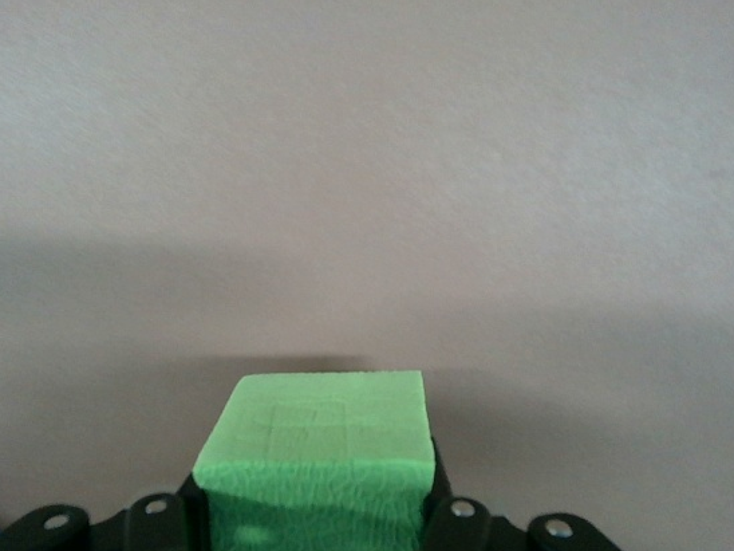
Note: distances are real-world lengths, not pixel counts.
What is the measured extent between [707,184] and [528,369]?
105 mm

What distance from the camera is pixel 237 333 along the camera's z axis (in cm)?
21.3

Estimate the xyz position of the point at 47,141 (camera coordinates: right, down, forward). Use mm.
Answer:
(-126, -53, 202)

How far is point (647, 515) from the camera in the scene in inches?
9.06

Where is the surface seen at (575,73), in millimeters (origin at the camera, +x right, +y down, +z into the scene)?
(82, -80, 207)

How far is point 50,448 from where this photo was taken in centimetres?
21.6

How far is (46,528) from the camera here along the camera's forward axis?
102 millimetres

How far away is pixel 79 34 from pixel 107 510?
19.6cm

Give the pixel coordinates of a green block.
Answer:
[320, 424]

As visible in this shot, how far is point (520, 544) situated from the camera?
110 millimetres

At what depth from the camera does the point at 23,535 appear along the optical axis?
0.100 metres

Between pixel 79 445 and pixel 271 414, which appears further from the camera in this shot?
pixel 79 445

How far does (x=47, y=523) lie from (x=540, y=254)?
0.610ft

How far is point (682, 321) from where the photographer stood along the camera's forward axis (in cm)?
22.0

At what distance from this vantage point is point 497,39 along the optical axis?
20.4 cm

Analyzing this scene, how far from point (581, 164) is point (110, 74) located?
190mm

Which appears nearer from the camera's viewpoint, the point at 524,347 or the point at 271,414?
the point at 271,414
